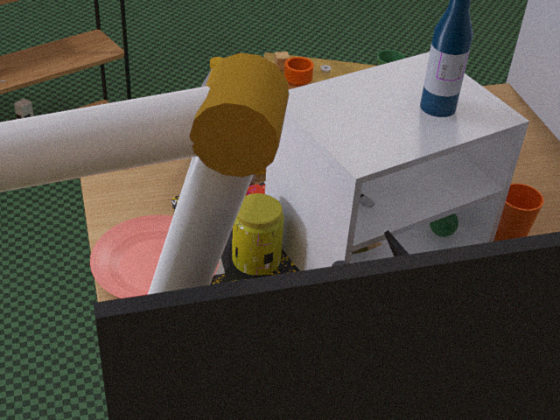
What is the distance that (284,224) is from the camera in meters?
1.480

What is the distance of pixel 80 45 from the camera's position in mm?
3022

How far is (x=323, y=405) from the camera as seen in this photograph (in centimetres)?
94.6

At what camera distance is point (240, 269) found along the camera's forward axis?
146.4 cm

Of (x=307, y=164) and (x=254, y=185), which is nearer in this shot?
(x=307, y=164)

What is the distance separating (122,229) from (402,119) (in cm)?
54.1

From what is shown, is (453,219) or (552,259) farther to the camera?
(453,219)

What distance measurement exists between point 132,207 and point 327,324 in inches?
32.15

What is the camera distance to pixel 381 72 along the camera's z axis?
1.454 metres

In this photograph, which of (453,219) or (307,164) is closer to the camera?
(307,164)

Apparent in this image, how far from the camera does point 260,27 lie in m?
3.877

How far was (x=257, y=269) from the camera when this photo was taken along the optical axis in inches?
57.08

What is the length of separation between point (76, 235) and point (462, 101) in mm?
1670

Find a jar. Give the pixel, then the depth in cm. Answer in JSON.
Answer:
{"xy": [258, 234], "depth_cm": 139.7}

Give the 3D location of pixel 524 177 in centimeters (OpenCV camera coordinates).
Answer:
(50.9, -6.8, 173.3)

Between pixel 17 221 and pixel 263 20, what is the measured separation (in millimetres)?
1692

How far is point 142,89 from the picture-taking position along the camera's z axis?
11.214 feet

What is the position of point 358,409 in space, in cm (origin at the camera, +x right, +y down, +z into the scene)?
(9.1, 23.3, 97.1)
